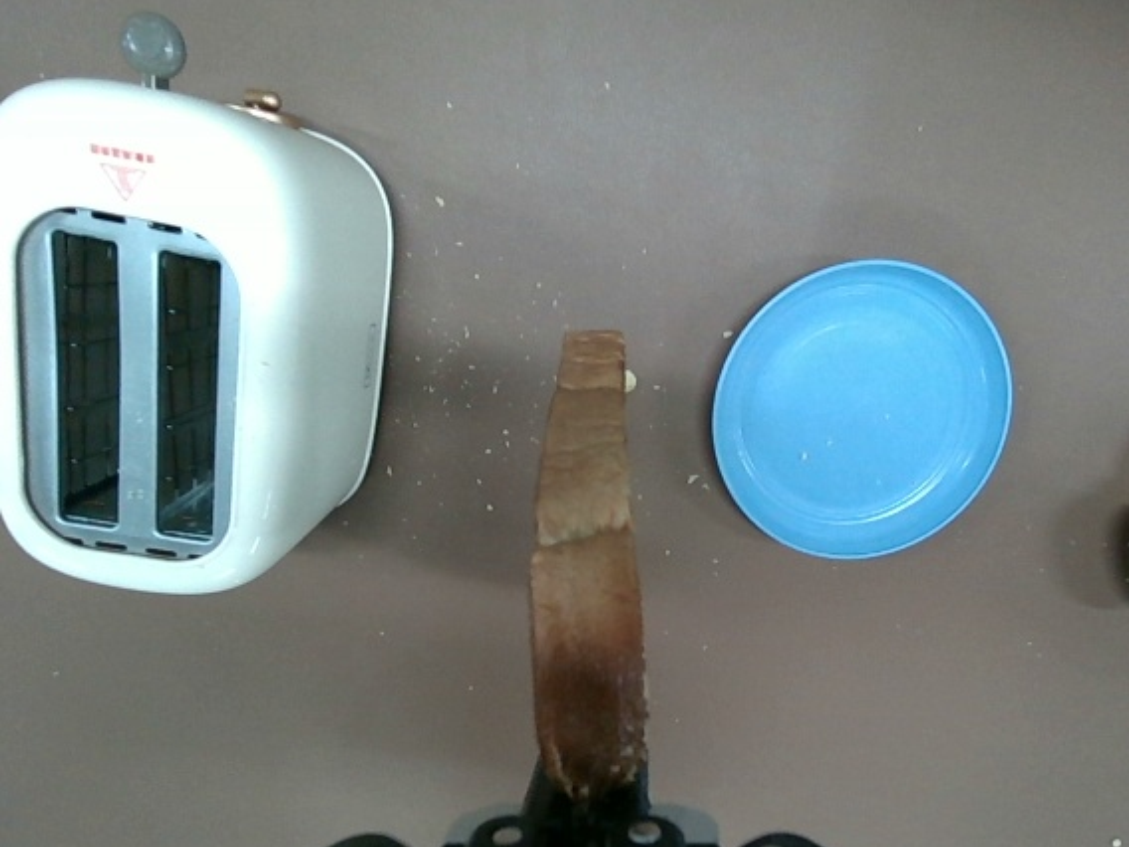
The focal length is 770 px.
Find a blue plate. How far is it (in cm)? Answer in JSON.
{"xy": [863, 394], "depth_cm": 51.3}
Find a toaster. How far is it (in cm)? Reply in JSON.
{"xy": [195, 245], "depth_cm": 31.7}
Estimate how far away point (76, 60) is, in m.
0.431
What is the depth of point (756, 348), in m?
0.493
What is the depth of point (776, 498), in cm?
52.7
